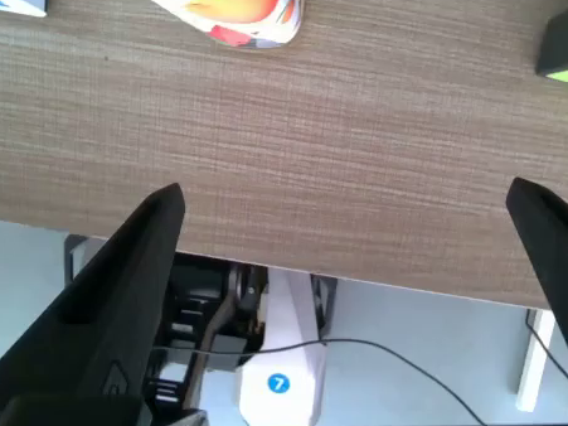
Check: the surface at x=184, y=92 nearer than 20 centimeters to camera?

no

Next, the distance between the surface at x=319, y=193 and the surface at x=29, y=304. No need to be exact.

Looks like 124 centimeters.

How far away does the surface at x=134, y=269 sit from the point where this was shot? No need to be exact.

It's 9 centimeters away.

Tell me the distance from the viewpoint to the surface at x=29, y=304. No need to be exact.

Around 122 centimeters.

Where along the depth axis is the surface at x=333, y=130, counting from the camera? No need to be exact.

I'd say 26 centimeters.

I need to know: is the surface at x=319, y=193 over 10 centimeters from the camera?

yes

